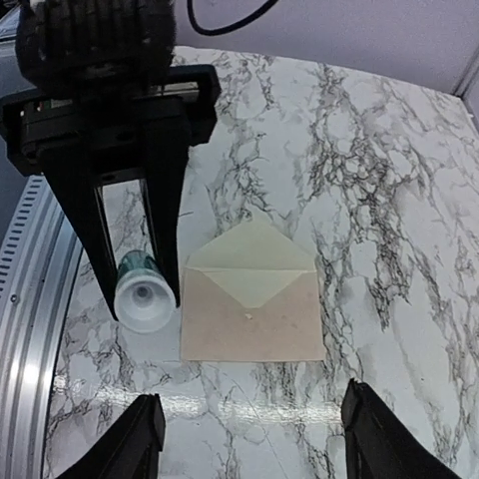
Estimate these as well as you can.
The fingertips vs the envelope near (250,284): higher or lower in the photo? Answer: lower
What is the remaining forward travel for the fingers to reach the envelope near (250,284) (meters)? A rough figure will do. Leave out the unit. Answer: 0.28
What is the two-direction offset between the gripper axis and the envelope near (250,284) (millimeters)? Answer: right: 12; down: 139
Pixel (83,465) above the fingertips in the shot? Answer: no
